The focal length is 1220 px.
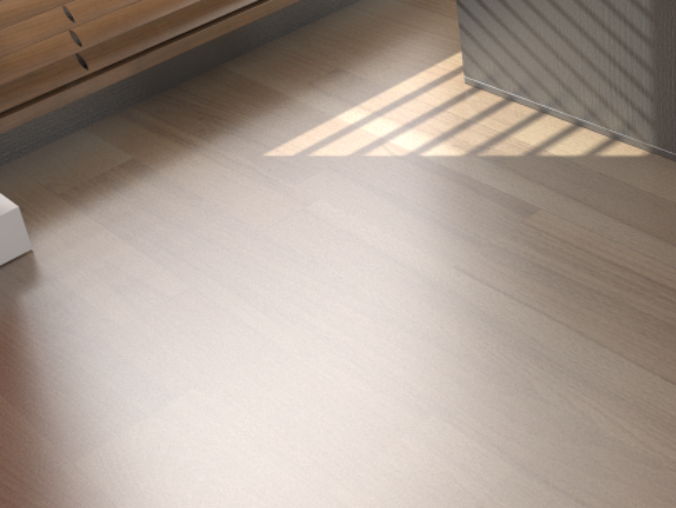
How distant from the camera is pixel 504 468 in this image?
3.52 feet

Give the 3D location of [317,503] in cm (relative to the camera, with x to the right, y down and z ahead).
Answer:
(-2, 21, 107)

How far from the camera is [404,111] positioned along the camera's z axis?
163 centimetres

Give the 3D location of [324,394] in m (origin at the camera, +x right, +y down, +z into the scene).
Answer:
(-0.01, 0.13, 1.19)

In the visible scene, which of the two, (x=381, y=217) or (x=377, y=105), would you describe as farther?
(x=377, y=105)

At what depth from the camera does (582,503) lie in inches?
40.4

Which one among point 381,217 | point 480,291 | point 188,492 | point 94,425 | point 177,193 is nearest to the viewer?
point 188,492

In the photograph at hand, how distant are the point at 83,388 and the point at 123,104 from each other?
2.02 feet

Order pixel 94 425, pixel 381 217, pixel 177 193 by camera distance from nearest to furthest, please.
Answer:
pixel 94 425 < pixel 381 217 < pixel 177 193

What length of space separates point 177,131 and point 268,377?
1.85 feet

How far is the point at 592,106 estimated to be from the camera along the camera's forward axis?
150 centimetres

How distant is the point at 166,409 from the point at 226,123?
575 millimetres

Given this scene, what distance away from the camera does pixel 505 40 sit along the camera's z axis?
1.57 meters

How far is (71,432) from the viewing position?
1.20 m

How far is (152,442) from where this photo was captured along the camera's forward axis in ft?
3.84

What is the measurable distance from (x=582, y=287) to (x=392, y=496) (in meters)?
0.33

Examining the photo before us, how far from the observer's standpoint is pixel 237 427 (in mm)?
1169

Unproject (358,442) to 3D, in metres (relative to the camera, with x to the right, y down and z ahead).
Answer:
(0.02, 0.17, 1.13)

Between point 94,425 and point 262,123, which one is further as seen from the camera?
point 262,123

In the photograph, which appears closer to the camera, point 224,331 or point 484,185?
point 224,331

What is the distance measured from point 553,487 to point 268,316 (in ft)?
1.27

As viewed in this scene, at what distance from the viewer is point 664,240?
51.5 inches

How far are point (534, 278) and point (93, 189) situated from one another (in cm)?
61
